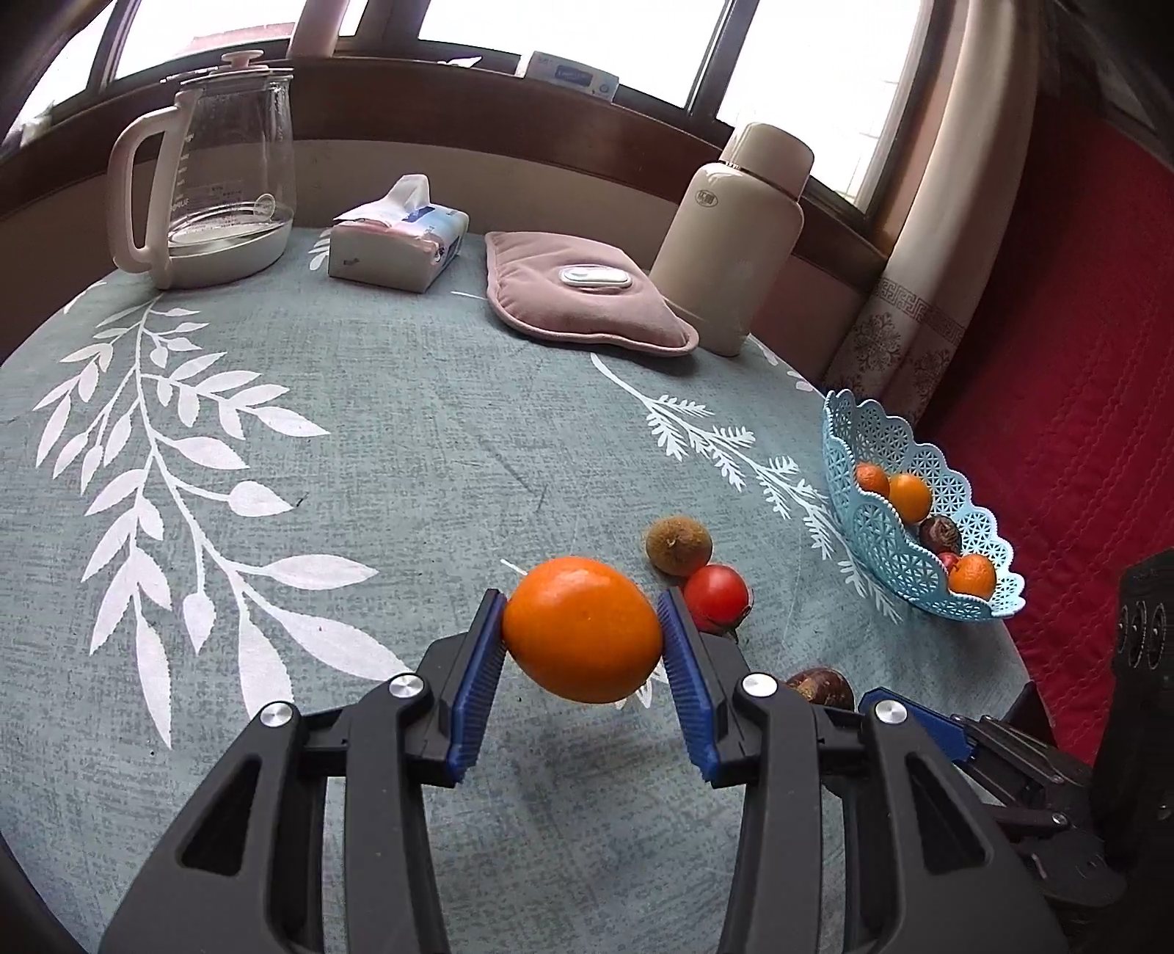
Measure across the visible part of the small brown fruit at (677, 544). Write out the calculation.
Real span ≈ 2.7 cm
Endpoints: (650, 562), (704, 527)
Span in the image = sqrt((704 - 650)^2 + (562 - 527)^2) = 64 px
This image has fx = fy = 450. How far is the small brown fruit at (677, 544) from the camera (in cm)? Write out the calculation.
Distance = focal length * real span / span in the image = 450 * 2.7 / 64 = 19.0 cm
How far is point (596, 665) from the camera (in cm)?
9.9
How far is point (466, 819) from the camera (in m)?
0.098
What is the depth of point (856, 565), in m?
0.243
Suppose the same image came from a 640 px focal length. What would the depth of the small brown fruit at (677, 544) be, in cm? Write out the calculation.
Distance = focal length * real span / span in the image = 640 * 2.7 / 64 = 27.0 cm
